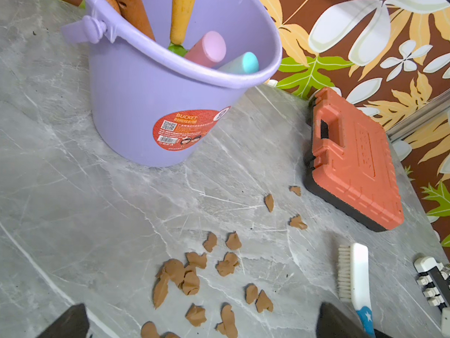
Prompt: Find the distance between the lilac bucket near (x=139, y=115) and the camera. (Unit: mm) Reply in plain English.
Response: Depth: 246 mm.

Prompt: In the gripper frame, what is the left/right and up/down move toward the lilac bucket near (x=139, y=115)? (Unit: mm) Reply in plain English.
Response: The offset is 61 mm to the left and 31 mm up.

